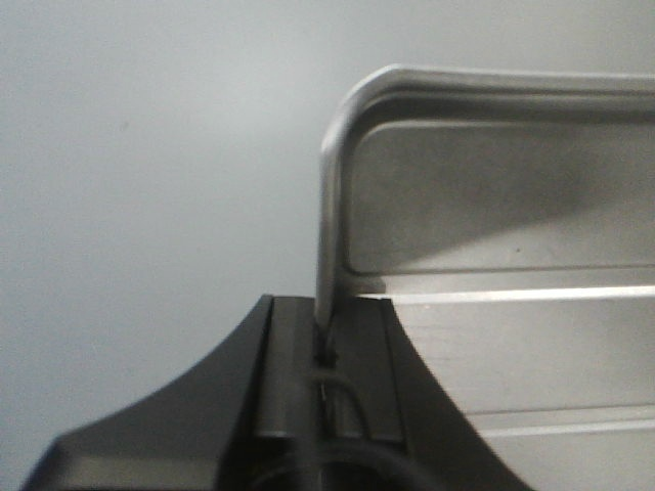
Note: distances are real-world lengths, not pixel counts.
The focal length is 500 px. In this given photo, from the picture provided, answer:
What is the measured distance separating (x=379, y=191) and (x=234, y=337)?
0.06m

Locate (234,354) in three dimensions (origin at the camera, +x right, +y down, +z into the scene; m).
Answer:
(-0.015, 0.024, 0.094)

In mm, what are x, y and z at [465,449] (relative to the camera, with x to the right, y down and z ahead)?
(21, 32, 72)

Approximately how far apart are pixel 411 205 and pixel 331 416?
0.07 m

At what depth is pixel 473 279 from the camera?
6.28 inches

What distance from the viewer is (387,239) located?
146 millimetres

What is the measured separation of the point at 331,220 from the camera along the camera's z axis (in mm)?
125

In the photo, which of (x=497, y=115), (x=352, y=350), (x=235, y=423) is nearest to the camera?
(x=235, y=423)

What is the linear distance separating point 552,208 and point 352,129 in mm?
70

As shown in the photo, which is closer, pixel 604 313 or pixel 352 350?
pixel 352 350

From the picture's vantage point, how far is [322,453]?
8.1cm

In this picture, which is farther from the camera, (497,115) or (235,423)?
(497,115)

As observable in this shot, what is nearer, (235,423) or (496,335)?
(235,423)

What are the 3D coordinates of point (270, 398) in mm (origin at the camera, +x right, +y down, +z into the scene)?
(-8, 30, 87)

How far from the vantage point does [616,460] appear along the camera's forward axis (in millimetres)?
184

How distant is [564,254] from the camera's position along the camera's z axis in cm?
16.1

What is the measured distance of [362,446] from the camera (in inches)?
2.94

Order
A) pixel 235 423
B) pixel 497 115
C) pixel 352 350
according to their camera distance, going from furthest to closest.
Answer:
pixel 497 115 > pixel 352 350 > pixel 235 423

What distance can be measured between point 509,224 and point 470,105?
0.04 metres

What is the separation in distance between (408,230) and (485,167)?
1.11 inches

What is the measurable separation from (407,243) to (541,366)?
0.233ft

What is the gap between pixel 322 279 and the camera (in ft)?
0.39

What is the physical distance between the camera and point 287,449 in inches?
3.19
